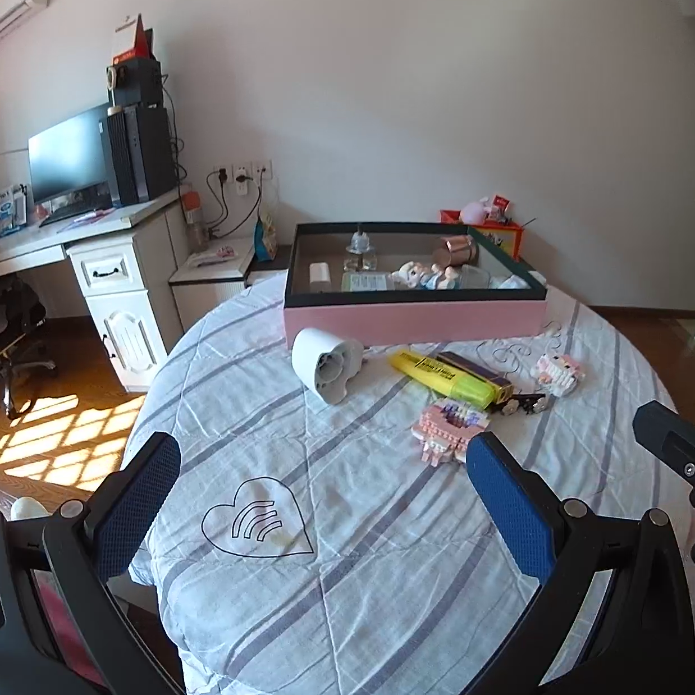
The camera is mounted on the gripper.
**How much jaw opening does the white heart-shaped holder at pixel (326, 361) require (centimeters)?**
Just about 5.3 centimeters.

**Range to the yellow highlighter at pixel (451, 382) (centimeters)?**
I'd estimate 25.6 centimeters.

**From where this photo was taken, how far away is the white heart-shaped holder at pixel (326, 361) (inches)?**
I'd estimate 11.1 inches.

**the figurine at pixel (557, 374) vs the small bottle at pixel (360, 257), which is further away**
The small bottle, by depth.

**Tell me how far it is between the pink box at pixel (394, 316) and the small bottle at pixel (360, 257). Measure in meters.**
0.159 meters or so.

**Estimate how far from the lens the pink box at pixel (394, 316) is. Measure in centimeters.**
The depth is 31.8 centimeters.

